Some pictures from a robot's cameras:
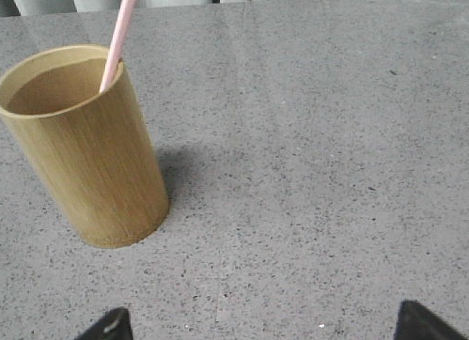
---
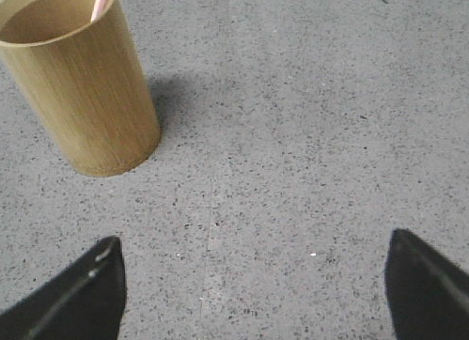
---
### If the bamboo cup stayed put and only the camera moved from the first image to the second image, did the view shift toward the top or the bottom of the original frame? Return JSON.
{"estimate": "the bottom"}

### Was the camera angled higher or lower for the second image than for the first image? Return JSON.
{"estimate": "lower"}

